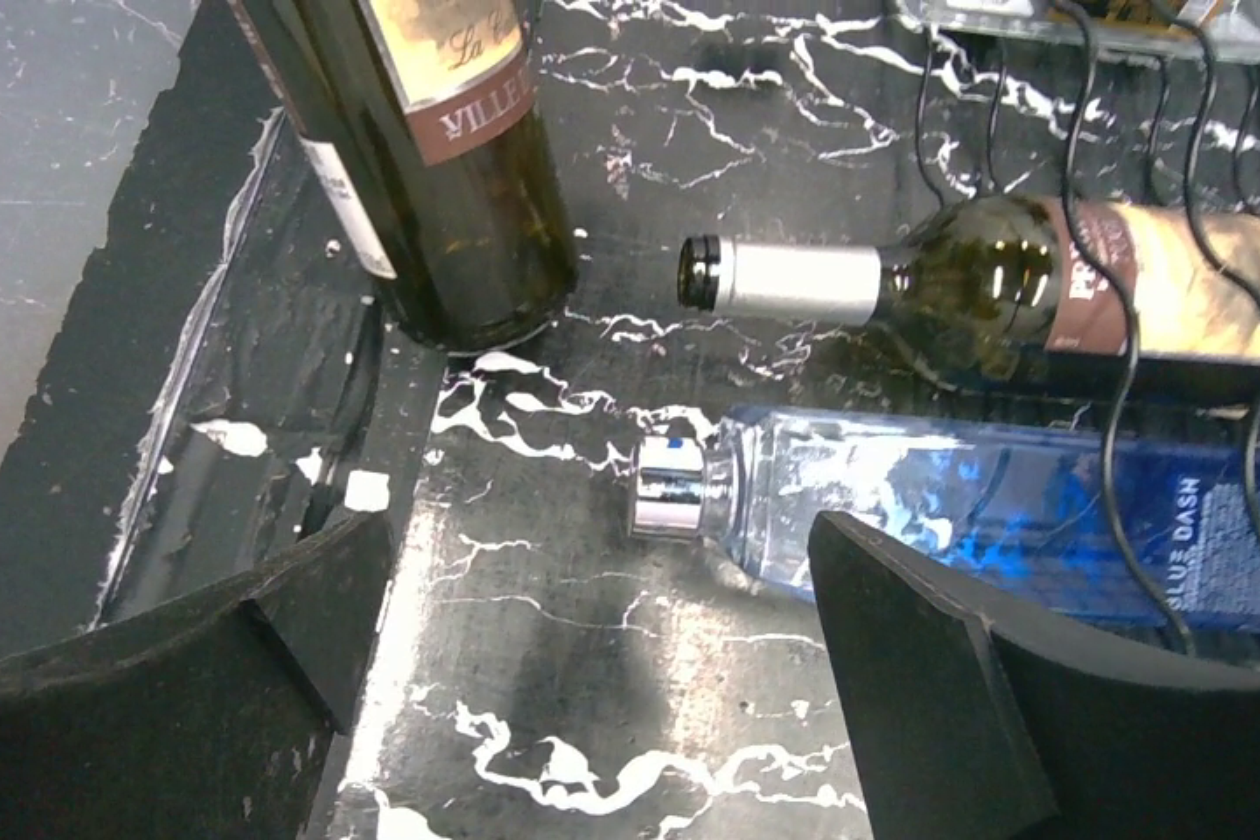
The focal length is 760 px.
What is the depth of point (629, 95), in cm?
35.5
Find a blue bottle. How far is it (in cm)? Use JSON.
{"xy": [980, 490], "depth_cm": 23.2}
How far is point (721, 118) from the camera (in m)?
0.355
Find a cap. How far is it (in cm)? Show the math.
Position in the image: (665, 455)
Endpoints: (665, 537), (671, 439)
Apparent size = sqrt((671 - 665)^2 + (537 - 439)^2) = 98 px
Real size: about 3.2 cm
Distance from the camera = focal length * real size / apparent size = 760 * 3.2 / 98 = 24.8 cm
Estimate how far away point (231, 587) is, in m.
0.098
